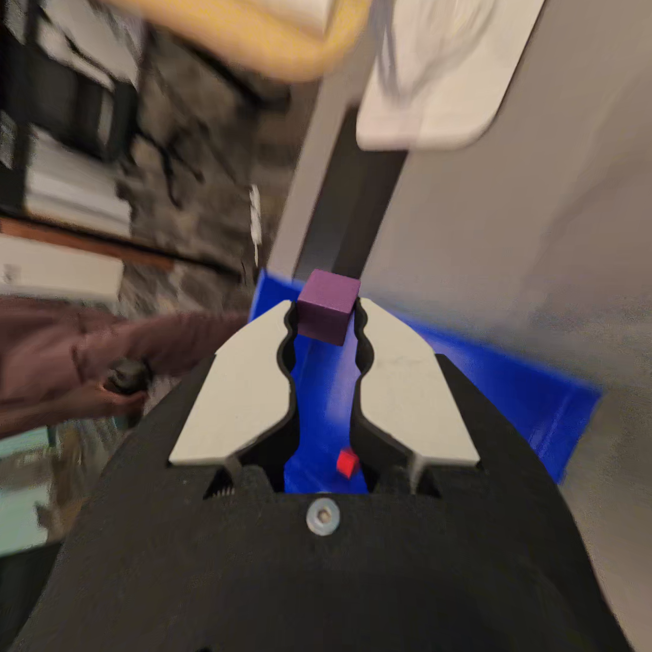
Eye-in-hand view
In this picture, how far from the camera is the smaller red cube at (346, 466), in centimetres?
approx. 31.4cm

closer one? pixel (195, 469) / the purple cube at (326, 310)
pixel (195, 469)

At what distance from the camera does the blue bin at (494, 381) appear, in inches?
approx. 9.8in

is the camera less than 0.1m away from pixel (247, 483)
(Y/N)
Y

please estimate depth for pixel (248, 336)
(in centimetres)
approx. 10.1cm

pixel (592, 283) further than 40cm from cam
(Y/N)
N

